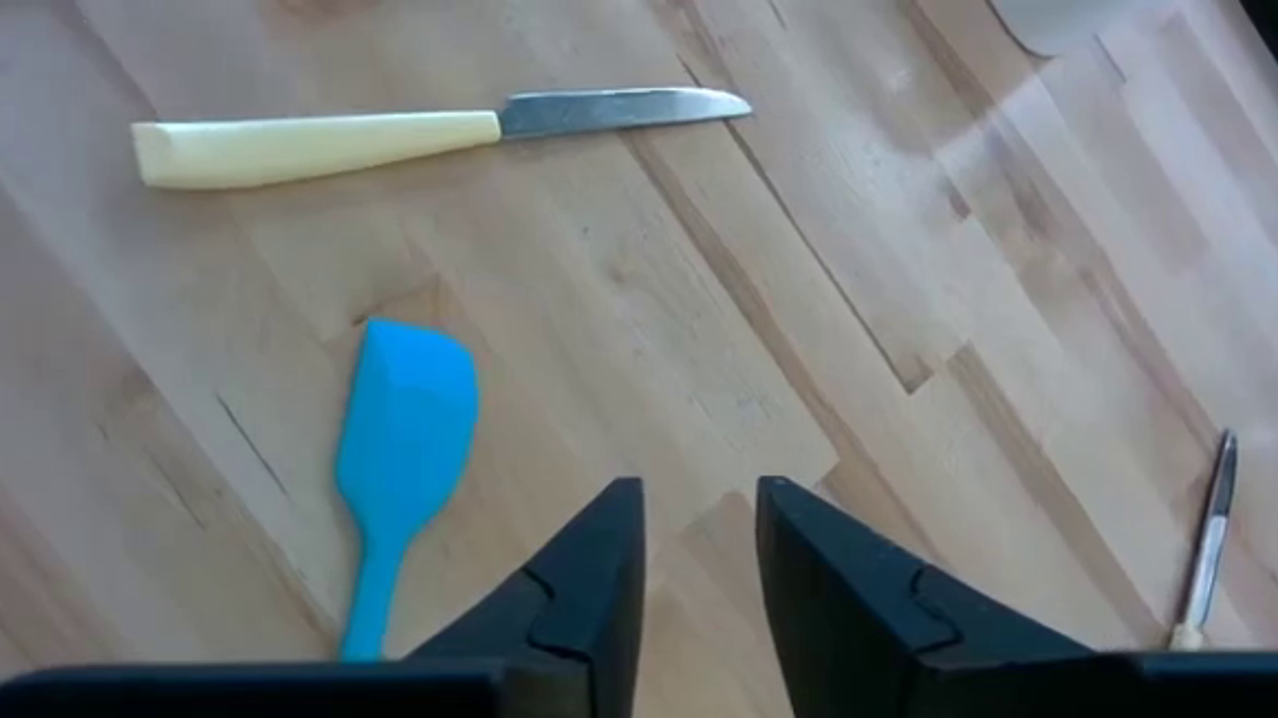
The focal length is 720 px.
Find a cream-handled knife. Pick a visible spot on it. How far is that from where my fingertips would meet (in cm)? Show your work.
Where the fingertips would meet: at (715, 512), depth ≈ 10.9 cm
Cream-handled knife: at (197, 155), depth ≈ 21.1 cm
Forward = object depth - fingertip depth = 21.1 - 10.9 = 10.2 cm
Right of the fingertips ≈ -14.4 cm
Down from the fingertips ≈ -8.8 cm
Distance = √(forward² + right² + down²) = √(10.2² + (-14.4)² + (-8.8)²) = 19.7 cm
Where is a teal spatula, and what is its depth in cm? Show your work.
Position in the image: (413, 406)
Edge pixels: (337, 483), (442, 507)
Span in pixels = √((442 - 337)² + (507 - 483)²) = 108 px
Real span ≈ 3.2 cm
Depth = focal length × real span / span in pixels = 720 × 3.2 / 108 = 21.3 cm
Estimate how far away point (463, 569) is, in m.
0.230
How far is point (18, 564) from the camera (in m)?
0.192
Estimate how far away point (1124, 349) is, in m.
0.347
